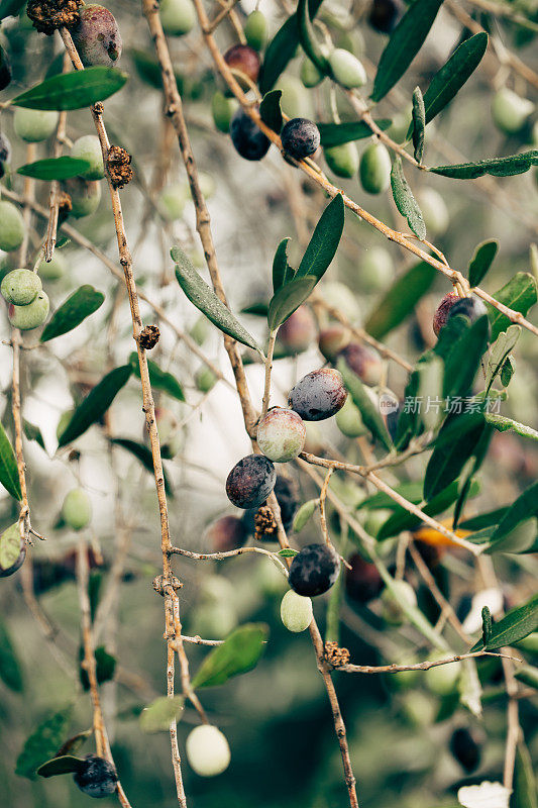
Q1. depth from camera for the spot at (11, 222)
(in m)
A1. about 0.414 m

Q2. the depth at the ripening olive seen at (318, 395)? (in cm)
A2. about 36.1 cm

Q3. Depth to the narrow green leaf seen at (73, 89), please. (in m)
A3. about 0.342 m

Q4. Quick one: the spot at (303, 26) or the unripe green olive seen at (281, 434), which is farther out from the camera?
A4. the spot at (303, 26)

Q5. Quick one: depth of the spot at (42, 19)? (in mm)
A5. about 365 mm

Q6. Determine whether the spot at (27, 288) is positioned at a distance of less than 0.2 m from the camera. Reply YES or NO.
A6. NO

